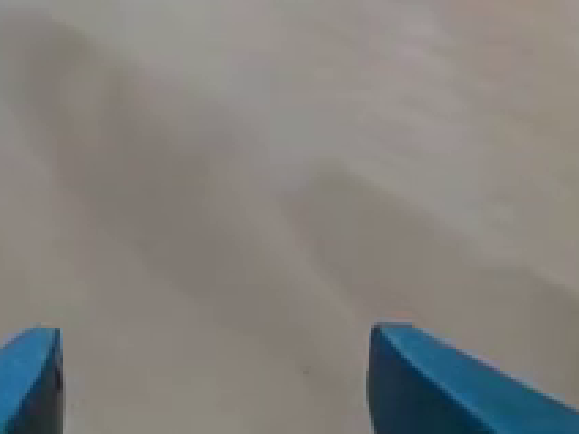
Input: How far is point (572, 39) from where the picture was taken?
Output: The camera is 18.1 cm from point (572, 39).
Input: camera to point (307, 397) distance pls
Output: It's about 16.8 cm away.
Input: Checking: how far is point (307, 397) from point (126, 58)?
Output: Straight line: 8.9 cm.
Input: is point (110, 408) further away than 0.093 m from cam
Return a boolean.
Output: true
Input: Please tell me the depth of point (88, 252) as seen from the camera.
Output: I'd estimate 18.7 cm.
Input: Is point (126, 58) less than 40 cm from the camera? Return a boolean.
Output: true
